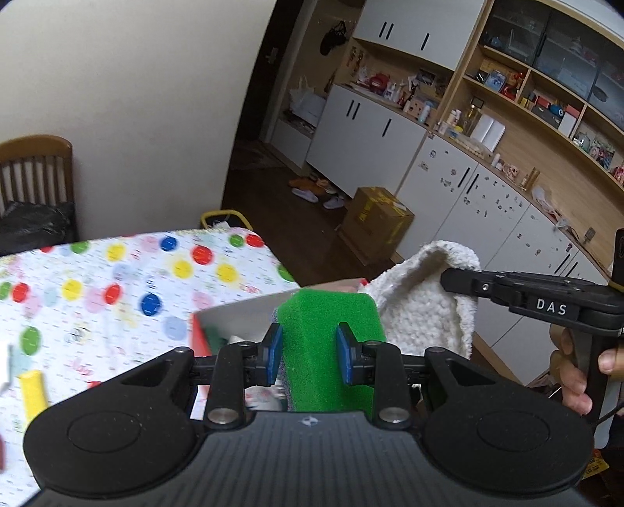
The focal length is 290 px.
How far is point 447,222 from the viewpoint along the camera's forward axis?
1.751m

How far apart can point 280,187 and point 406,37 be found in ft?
5.442

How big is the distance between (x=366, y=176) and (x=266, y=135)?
1433mm

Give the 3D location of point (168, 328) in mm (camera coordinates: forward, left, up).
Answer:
(409, 219, -105)

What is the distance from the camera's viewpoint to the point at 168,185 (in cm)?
118.8

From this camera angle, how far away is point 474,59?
1.377m

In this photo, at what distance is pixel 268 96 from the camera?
108.96 inches

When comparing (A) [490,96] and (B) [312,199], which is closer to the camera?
(A) [490,96]

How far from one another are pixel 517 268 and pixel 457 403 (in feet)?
6.043

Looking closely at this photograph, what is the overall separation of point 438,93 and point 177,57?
1929mm

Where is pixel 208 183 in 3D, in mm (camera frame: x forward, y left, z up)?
(1326, 489, 371)

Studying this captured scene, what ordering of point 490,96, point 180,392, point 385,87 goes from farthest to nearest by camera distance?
point 385,87
point 490,96
point 180,392

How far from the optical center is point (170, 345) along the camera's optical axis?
0.389 metres

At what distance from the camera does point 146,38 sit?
2.242 feet

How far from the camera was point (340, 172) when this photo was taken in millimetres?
2379

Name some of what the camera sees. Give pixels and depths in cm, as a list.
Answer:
- worktop [117, 281]: 42.9 cm
- green foam sponge block [330, 343]: 14.7 cm
- red-walled open box [218, 328]: 36.5 cm

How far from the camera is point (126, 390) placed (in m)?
0.062

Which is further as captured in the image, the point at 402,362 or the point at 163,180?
the point at 163,180
